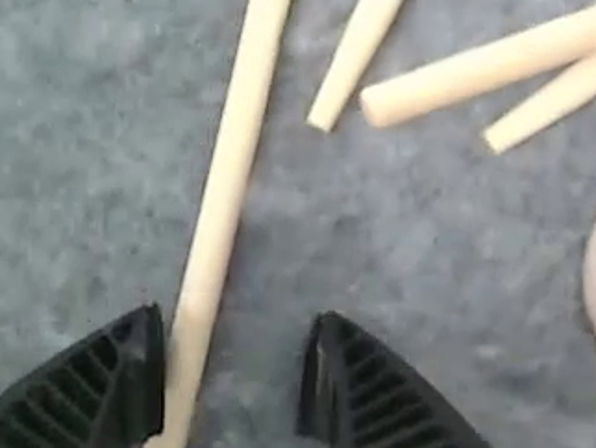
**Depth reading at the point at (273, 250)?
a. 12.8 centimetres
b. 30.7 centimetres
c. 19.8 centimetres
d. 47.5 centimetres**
a

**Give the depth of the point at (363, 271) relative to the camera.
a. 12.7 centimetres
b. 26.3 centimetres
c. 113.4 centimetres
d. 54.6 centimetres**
a

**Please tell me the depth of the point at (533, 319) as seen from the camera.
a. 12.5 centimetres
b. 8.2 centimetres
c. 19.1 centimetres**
a

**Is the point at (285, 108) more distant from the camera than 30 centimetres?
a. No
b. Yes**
a

